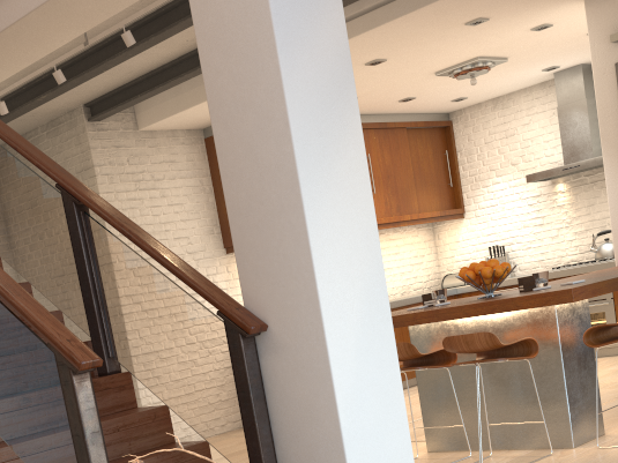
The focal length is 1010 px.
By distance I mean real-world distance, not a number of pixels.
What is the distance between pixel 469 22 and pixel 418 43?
0.47m

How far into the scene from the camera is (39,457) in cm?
400

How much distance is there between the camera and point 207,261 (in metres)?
9.57

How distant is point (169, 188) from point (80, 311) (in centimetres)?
424

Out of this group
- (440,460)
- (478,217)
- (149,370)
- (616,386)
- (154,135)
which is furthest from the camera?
(478,217)

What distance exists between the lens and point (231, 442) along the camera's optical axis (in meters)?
4.53

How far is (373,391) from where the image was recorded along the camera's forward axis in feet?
14.2

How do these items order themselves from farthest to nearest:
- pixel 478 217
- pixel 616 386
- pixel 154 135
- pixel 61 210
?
pixel 478 217
pixel 154 135
pixel 616 386
pixel 61 210

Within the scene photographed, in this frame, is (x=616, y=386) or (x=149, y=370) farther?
(x=616, y=386)

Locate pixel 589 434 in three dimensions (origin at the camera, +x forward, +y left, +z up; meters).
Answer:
(5.93, -1.64, -1.18)

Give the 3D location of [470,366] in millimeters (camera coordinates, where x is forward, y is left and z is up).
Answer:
(6218, -986, -815)

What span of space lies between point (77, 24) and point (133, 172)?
10.2 ft

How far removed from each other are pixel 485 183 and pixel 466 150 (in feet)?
1.43

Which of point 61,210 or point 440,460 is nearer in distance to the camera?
point 61,210

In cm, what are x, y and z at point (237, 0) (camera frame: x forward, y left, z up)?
(438, 30, 90)

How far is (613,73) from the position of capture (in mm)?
7818

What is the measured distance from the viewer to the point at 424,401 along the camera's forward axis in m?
6.46

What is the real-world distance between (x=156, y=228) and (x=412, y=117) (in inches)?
140

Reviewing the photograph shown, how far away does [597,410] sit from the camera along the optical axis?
603cm

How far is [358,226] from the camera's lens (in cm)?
444

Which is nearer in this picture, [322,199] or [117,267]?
[322,199]

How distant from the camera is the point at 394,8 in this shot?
735 centimetres

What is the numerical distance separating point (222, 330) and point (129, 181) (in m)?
4.79
